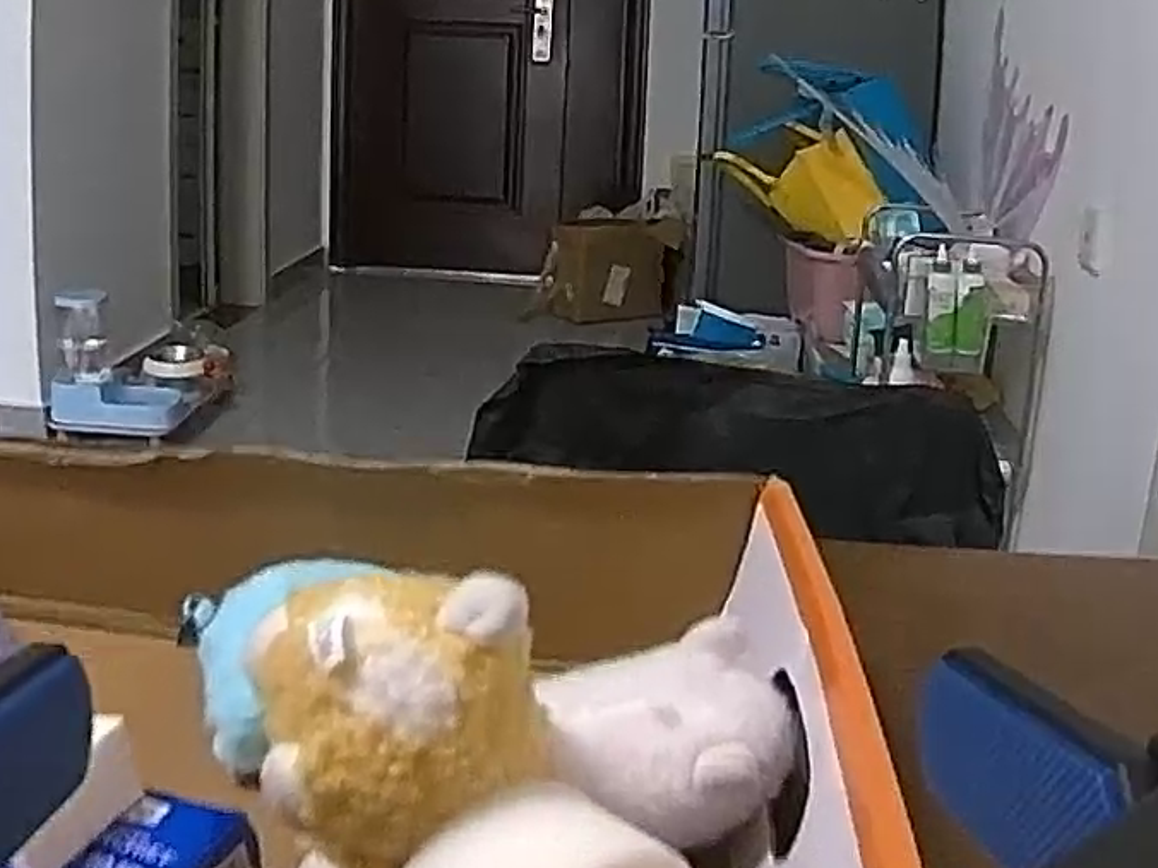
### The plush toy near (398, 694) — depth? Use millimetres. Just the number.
220

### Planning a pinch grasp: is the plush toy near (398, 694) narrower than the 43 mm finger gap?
nope

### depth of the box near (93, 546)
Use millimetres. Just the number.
408

